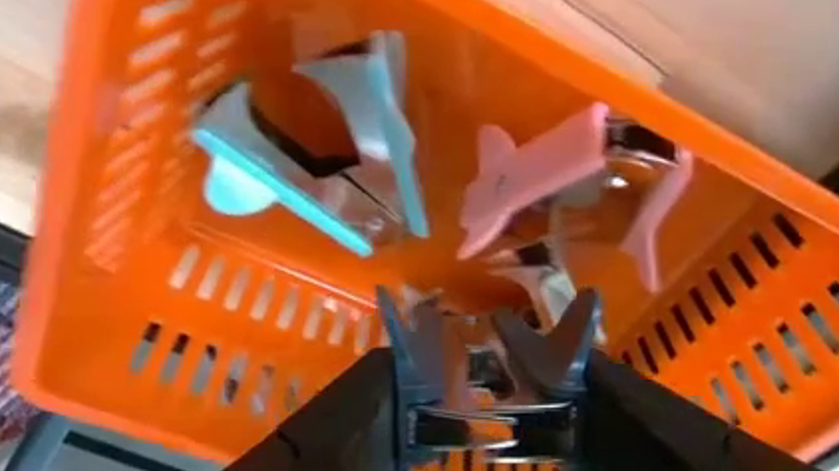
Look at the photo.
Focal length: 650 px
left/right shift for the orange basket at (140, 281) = Left by 3 inches.
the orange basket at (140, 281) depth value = 6 inches.
